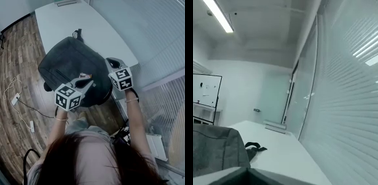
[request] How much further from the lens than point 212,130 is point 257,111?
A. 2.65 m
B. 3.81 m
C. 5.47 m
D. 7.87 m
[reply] A
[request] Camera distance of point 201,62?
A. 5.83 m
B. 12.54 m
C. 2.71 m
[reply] C
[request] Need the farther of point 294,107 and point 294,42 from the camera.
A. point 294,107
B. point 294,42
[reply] B
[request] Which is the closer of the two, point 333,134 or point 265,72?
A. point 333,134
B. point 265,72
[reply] A
